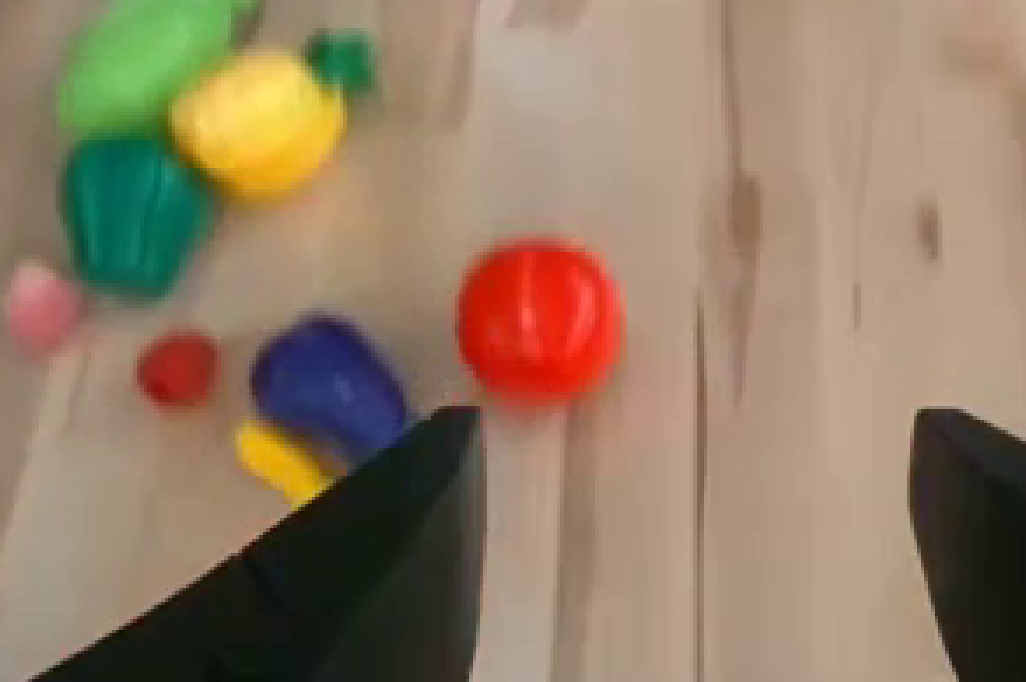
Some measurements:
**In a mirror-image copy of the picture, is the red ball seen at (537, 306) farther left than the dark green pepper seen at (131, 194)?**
yes

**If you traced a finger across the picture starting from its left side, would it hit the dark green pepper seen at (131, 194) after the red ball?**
no

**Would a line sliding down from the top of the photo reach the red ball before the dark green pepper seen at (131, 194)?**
no

